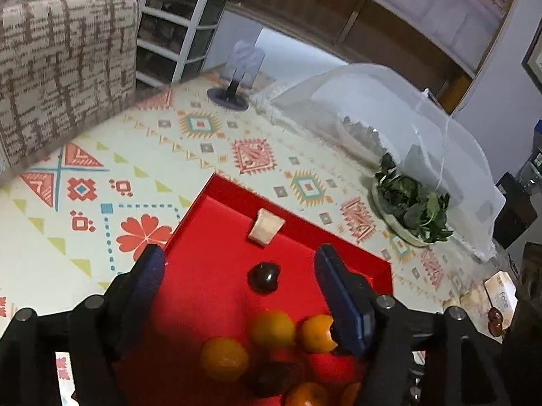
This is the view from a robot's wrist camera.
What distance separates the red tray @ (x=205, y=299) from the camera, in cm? 20.0 cm
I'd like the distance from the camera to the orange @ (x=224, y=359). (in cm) 14.4 cm
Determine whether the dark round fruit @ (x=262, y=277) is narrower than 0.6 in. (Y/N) N
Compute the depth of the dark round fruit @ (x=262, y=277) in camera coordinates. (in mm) 215 mm
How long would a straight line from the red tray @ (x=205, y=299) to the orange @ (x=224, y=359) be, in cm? 6.2 cm
